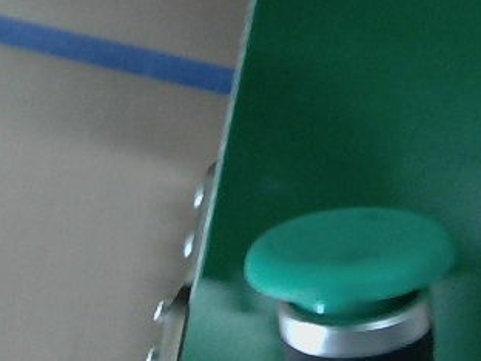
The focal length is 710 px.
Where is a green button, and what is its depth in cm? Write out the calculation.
Pixel: (339, 261)
Opposite edges: (245, 263), (452, 263)
Apparent size = 452 - 245 = 207 px
Actual size ≈ 4.5 cm
Depth = focal length * actual size / apparent size = 710 * 4.5 / 207 = 15.4 cm
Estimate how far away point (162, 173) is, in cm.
27.1
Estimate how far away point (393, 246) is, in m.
0.153
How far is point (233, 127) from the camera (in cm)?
19.4
